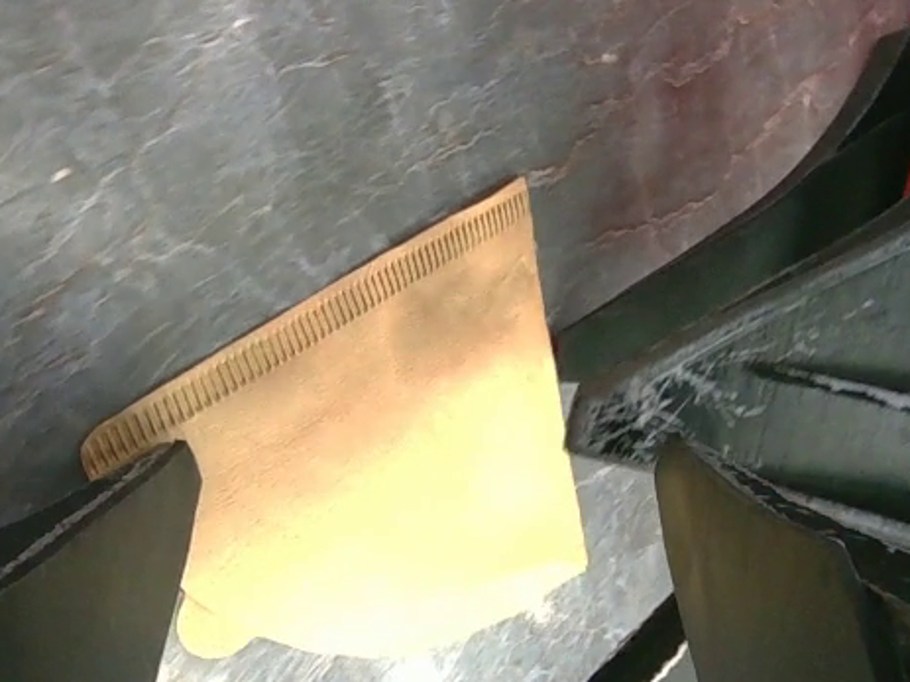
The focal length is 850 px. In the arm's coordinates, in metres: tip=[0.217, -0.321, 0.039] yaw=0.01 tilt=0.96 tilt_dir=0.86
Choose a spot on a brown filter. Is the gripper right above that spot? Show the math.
Brown filter: at (388, 529)
Going straight down, the gripper lands at: (315, 422)
Error right in the image ≈ 0.020 m
Error up in the image ≈ -0.030 m
Image right, in the arm's axes = (cos(yaw), sin(yaw)) = (cos(0.01), sin(0.01)) = (1.000, 0.010)
Image up, in the arm's axes = (-sin(yaw), cos(yaw)) = (-0.010, 1.000)
Move = error right × image right + error up × image up = 0.020 × (1.000, 0.010) + (-0.030) × (-0.010, 1.000) = (0.020, -0.030) m
Goal = tip + move = (0.217, -0.321) + (0.020, -0.030) = (0.237, -0.351) m
Distance to move = √(0.020² + (-0.030)²) = 0.036 m
Lined up (within 0.02 m)? 0.036 ≥ 0.02, so no
